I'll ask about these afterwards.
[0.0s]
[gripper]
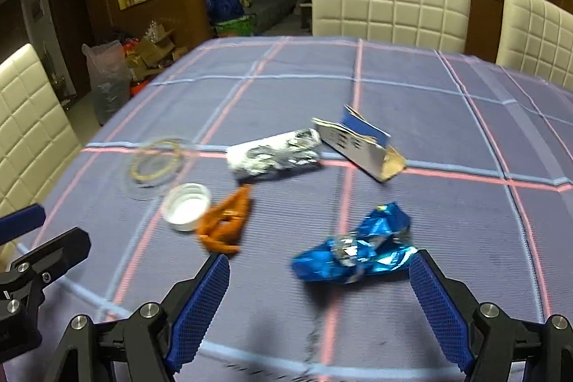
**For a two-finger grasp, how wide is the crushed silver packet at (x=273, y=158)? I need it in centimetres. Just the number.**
2.9

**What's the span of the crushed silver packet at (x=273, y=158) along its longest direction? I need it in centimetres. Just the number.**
7.6

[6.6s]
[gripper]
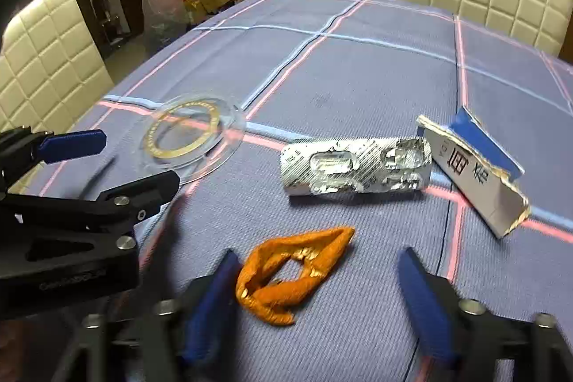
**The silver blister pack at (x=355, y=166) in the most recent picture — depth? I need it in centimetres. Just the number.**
12.8

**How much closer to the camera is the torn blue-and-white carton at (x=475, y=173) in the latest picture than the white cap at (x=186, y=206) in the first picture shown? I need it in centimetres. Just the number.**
6.7

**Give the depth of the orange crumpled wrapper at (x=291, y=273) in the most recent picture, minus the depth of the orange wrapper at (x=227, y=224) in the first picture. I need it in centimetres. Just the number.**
-6.0

